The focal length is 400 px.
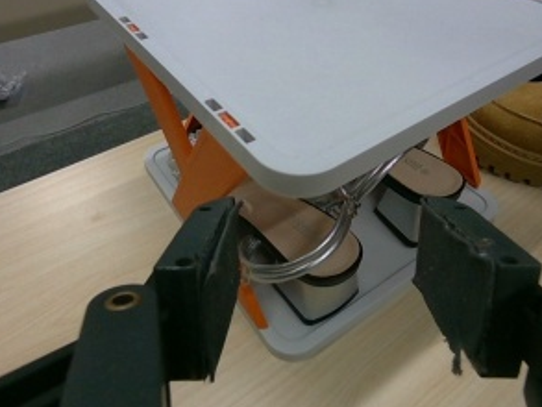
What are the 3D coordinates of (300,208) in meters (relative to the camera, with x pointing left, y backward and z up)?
(-0.022, -0.293, -0.003)

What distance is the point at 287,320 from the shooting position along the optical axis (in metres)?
0.279

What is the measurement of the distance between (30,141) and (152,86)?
4.735 ft

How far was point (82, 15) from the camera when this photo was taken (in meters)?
1.354

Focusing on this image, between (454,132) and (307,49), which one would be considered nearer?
(307,49)

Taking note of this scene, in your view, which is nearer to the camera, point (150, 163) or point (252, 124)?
point (252, 124)

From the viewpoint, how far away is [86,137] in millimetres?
1464

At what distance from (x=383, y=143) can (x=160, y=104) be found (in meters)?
0.148

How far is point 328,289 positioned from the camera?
0.257 meters

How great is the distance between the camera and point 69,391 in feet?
0.170

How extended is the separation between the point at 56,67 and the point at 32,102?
0.268 meters

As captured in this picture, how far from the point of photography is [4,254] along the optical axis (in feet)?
1.120

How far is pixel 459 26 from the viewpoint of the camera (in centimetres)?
22.7

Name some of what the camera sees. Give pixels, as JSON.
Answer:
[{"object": "sandals", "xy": [304, 254]}]

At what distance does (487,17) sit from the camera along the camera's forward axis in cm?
23.5

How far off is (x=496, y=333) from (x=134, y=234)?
32.1 centimetres

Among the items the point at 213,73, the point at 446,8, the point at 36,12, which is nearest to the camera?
the point at 213,73

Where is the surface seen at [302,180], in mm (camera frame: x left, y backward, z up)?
(-12, -147, 9)
